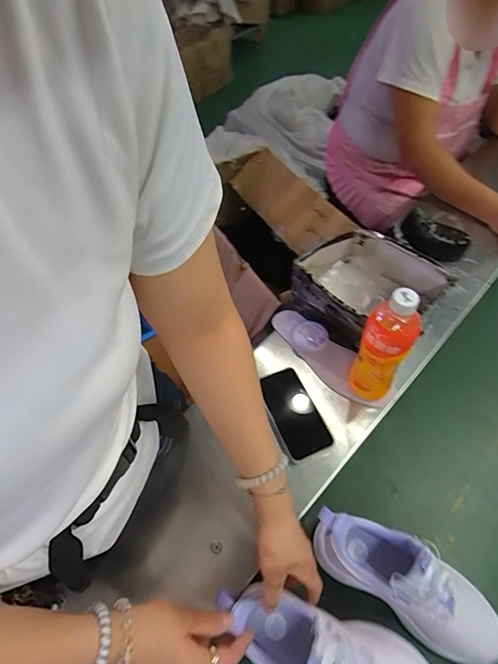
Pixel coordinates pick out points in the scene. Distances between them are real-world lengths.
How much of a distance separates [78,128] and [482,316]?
40.62 inches

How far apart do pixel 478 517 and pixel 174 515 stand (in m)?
0.428

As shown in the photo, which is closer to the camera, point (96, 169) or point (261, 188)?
point (96, 169)

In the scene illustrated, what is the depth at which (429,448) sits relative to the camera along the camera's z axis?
0.611 m

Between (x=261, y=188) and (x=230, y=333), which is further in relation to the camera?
(x=261, y=188)

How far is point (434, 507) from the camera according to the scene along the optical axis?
0.564 metres

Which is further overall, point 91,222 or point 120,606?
point 120,606

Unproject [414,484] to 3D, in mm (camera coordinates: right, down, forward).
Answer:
(246, 227, 584)

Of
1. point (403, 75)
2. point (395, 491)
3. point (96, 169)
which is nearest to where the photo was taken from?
point (96, 169)

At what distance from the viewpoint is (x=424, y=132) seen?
0.882 metres

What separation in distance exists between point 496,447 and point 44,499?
633mm

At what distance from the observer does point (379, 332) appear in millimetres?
498

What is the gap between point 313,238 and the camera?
1.109 meters

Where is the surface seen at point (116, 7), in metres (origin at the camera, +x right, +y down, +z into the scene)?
(-0.053, -0.128, 0.155)

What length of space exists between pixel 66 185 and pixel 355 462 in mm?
571

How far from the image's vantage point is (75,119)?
164mm

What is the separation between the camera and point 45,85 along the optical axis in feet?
0.502

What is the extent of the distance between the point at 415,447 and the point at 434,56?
791mm

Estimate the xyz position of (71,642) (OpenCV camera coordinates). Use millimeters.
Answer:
(-152, 265, 335)

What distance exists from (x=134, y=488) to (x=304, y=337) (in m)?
0.379

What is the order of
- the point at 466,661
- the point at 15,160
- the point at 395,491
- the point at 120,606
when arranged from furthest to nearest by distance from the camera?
the point at 395,491, the point at 466,661, the point at 120,606, the point at 15,160

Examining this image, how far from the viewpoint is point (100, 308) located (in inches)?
8.09

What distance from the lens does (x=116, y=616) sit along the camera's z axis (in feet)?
1.176
